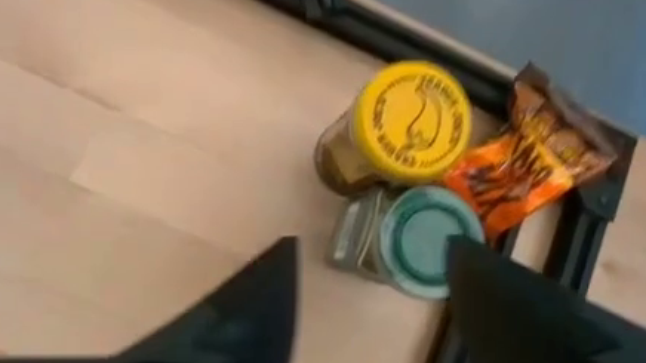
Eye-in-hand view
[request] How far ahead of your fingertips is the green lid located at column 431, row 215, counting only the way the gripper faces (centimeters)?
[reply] 8.7 cm
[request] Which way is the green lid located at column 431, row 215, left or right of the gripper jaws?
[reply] Right
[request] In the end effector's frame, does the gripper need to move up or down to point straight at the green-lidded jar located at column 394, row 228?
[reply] Down
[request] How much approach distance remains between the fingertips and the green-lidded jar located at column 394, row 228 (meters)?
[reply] 0.082 m
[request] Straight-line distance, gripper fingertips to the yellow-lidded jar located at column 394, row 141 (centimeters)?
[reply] 9.4 cm
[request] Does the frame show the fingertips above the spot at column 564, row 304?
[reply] Yes
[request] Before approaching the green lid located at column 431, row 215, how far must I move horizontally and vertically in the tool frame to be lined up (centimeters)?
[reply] 3.4 cm right; 3.2 cm down
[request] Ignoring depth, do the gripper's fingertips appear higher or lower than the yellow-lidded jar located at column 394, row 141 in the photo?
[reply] Lower
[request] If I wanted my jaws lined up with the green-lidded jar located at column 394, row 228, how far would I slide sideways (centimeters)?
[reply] 1.8 cm right
